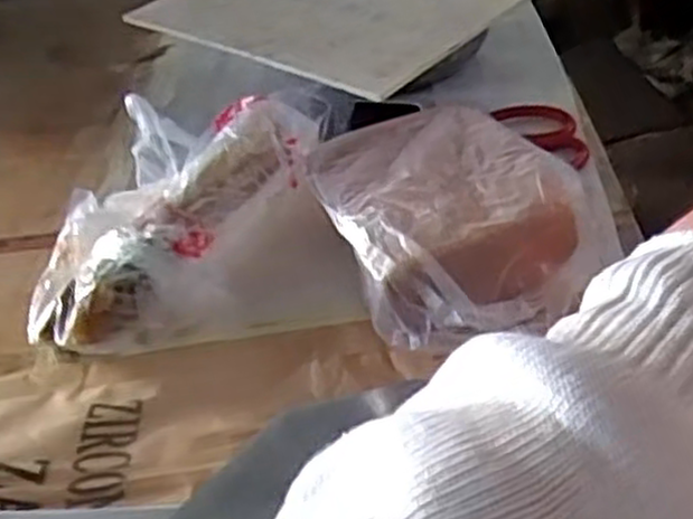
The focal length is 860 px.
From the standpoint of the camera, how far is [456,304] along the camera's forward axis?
1.440 feet

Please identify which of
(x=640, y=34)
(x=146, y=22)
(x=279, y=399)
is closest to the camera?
(x=279, y=399)

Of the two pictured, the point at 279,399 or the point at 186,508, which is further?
the point at 279,399

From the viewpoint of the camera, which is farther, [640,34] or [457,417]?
[640,34]

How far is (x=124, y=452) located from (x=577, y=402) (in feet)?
1.023

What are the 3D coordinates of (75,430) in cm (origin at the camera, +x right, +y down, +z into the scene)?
(-13.2, 8.4, 44.8)

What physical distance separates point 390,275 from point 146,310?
0.146 metres

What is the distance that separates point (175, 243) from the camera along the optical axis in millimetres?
500

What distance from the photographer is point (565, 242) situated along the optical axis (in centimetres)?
44.5

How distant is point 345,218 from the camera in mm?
473

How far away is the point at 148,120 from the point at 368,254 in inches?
8.81

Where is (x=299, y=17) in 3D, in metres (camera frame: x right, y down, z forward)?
(-0.034, -0.185, 0.657)

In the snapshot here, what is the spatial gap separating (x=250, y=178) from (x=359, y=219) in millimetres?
102

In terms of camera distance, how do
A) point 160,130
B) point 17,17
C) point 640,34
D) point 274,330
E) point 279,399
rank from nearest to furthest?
1. point 279,399
2. point 274,330
3. point 160,130
4. point 17,17
5. point 640,34

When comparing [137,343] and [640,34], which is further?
[640,34]

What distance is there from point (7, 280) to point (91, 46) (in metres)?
0.448

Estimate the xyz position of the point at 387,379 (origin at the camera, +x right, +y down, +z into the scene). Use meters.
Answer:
(0.022, 0.061, 0.443)

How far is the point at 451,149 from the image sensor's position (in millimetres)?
501

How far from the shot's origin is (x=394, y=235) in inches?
17.47

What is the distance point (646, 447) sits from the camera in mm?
162

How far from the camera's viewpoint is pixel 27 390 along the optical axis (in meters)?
0.486

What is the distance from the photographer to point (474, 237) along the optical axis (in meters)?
0.433

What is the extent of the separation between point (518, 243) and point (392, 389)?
3.91 inches
